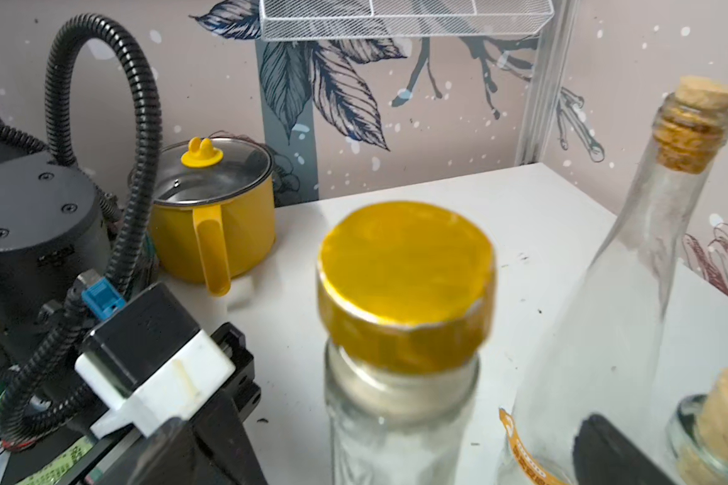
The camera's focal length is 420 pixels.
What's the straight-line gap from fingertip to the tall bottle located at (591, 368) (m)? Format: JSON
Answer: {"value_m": 0.192}
